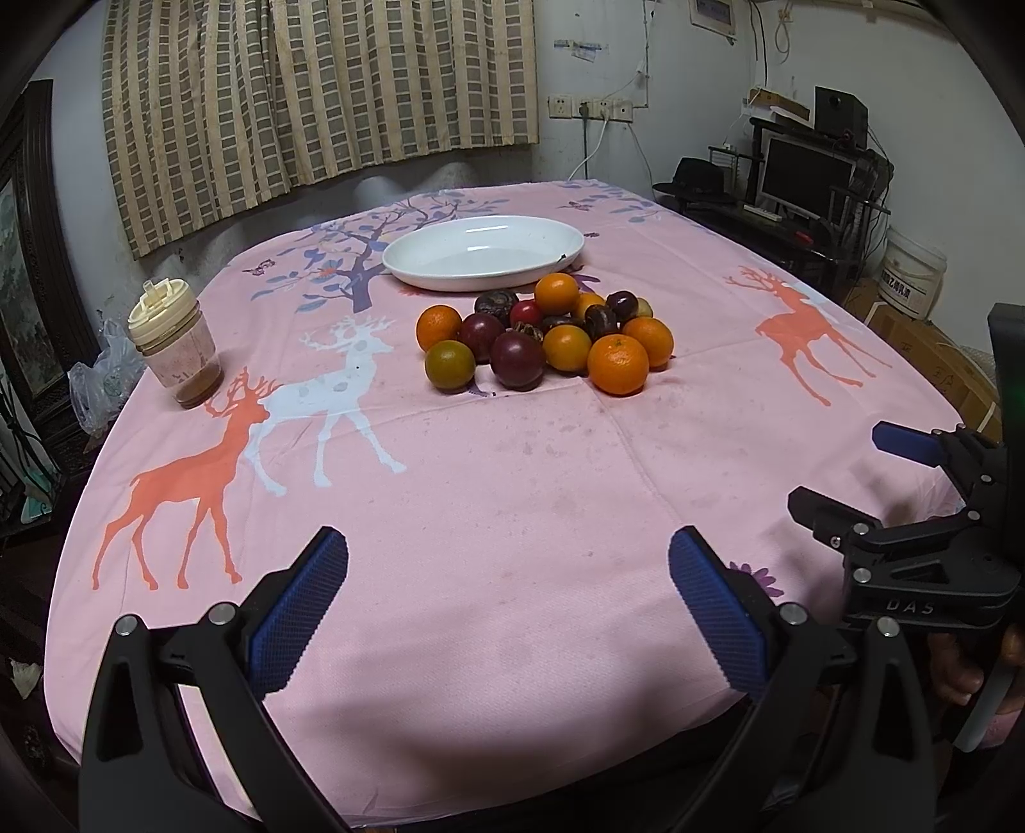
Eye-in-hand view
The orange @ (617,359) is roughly 4.5 centimetres across.
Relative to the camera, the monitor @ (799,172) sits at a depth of 97.8 centimetres.
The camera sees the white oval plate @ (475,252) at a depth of 51.0 centimetres.
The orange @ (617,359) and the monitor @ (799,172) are 157.8 centimetres apart.
